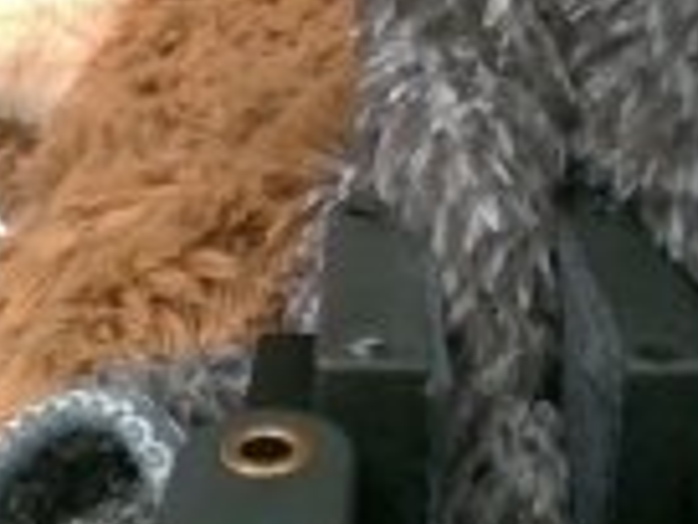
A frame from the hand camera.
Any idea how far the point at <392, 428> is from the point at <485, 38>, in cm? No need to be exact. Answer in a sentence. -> In the real scene, the point at <392, 428> and the point at <485, 38> are separated by 4 cm, point to point.
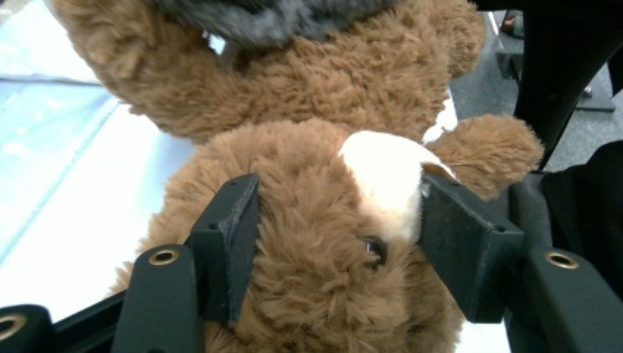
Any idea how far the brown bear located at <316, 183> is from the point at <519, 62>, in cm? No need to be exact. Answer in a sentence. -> In the real scene, the brown bear located at <316, 183> and the point at <519, 62> are separated by 156 cm, point to point.
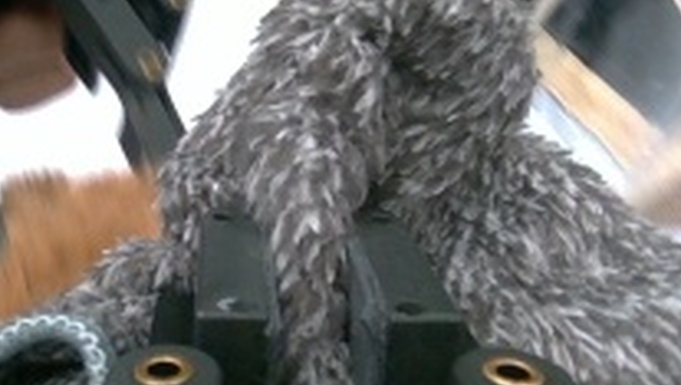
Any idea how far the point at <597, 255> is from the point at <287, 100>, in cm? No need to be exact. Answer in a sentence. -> In the real scene, the point at <597, 255> and the point at <287, 100> are separated by 5 cm, point to point.
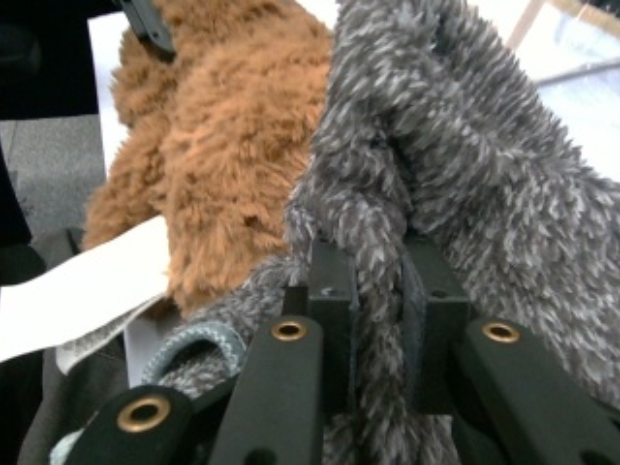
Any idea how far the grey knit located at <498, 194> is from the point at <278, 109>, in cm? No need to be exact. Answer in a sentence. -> In the real scene, the grey knit located at <498, 194> and the point at <278, 109> are separated by 10 cm, point to point.
